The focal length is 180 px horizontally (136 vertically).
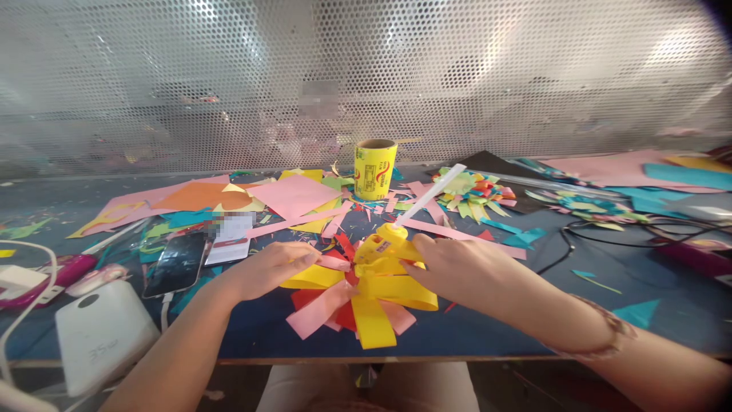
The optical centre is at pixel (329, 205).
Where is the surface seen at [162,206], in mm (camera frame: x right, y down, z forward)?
(-437, 3, 469)

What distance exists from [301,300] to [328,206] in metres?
0.261

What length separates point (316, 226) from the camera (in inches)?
14.87

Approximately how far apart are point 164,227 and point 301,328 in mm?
420

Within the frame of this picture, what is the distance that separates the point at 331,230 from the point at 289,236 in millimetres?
88

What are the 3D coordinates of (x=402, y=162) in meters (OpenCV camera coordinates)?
(0.257, -0.201, 0.629)

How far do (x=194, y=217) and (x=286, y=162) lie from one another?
0.382 m

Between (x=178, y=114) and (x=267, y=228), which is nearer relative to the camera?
(x=267, y=228)

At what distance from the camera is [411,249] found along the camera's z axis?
0.646 ft

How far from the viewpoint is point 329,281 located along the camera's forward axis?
244 mm

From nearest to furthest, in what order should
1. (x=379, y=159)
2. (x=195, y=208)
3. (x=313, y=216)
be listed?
(x=379, y=159), (x=313, y=216), (x=195, y=208)

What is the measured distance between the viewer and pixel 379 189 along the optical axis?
421 millimetres

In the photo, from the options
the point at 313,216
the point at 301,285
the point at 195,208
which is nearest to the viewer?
the point at 301,285

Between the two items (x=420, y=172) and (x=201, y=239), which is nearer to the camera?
(x=201, y=239)

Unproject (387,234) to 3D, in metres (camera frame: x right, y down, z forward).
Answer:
(0.064, 0.042, 0.198)

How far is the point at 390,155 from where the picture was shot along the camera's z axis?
359 mm

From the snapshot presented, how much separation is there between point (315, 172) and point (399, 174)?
0.882 feet

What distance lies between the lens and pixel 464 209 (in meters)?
0.399

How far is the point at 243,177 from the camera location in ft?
2.009

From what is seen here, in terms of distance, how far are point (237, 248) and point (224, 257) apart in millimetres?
27

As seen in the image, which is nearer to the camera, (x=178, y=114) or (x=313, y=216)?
(x=313, y=216)

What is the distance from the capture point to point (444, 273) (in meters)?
0.168

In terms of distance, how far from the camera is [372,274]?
0.264 m
